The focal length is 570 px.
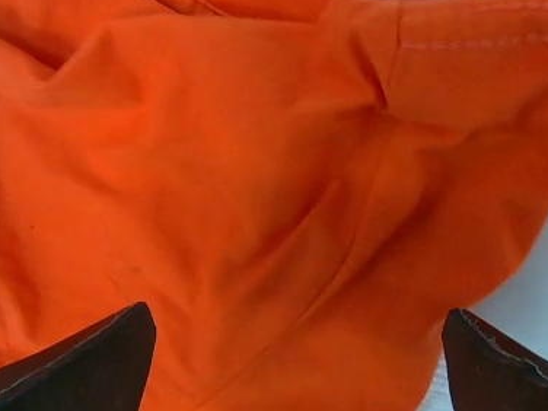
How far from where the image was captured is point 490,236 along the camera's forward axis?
16.0cm

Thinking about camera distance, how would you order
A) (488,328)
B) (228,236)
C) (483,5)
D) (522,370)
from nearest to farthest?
(522,370)
(488,328)
(483,5)
(228,236)

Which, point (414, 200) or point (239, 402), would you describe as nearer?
point (414, 200)

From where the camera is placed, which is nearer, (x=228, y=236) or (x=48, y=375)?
(x=48, y=375)

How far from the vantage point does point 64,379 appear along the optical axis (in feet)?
0.328

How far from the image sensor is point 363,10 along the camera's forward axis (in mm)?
162

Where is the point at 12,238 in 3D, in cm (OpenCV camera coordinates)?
(-10.2, 1.3, 23.1)

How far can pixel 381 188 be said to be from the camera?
0.559ft

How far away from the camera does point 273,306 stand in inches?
7.39

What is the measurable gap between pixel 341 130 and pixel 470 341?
0.248ft

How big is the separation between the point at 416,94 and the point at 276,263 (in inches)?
2.65

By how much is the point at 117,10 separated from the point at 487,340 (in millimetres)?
161

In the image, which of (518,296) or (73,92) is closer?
(518,296)

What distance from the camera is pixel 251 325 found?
191 millimetres

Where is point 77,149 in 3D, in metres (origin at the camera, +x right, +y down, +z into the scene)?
(-0.069, -0.019, 0.210)

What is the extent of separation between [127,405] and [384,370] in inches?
3.42

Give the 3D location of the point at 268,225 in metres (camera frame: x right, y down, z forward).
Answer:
(-0.001, 0.007, 0.183)

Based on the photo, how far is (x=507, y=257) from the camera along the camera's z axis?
0.159 meters

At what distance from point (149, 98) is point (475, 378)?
0.444ft

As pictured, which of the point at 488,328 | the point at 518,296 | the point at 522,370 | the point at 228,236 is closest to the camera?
the point at 522,370

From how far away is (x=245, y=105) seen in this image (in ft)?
0.582

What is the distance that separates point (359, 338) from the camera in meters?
0.183

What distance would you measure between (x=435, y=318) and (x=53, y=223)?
0.144 m
